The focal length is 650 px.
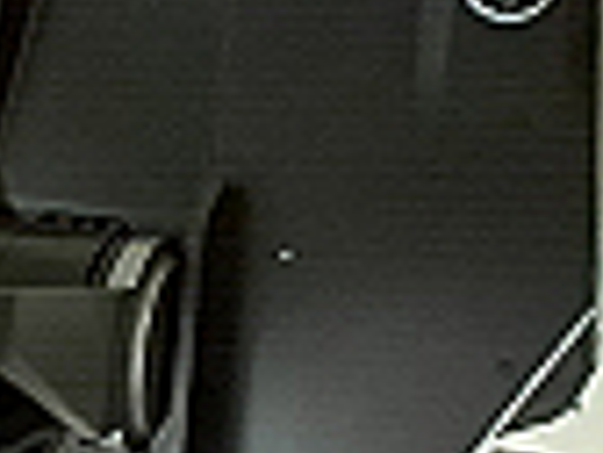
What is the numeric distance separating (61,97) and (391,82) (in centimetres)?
24.9

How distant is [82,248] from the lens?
343 mm

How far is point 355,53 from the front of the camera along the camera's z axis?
426mm

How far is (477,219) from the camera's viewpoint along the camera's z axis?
1.357ft

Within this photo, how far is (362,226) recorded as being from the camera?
0.414 meters

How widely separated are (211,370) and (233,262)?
0.220 feet

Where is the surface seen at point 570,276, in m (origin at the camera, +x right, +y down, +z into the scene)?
(0.150, 0.027, 0.406)

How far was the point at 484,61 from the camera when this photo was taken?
1.382 feet

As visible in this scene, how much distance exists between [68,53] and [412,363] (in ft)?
1.114

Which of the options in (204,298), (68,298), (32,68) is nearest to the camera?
(68,298)

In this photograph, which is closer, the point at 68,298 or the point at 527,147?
the point at 68,298

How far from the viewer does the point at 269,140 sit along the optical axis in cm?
42.1

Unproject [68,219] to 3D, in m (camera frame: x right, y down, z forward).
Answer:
(-0.170, -0.005, 0.456)

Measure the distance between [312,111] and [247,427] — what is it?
20.0 cm

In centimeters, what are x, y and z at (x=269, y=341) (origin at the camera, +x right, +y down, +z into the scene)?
(-2.1, 7.0, 40.5)

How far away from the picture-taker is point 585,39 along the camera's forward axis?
417mm

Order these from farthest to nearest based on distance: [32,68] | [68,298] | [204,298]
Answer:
1. [32,68]
2. [204,298]
3. [68,298]

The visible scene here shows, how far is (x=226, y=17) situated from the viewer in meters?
0.477

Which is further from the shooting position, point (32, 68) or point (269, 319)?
point (32, 68)

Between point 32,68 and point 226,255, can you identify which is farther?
point 32,68

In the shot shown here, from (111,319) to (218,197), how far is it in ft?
0.394

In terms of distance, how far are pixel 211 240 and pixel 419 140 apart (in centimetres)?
14.4

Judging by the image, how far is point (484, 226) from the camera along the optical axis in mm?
413
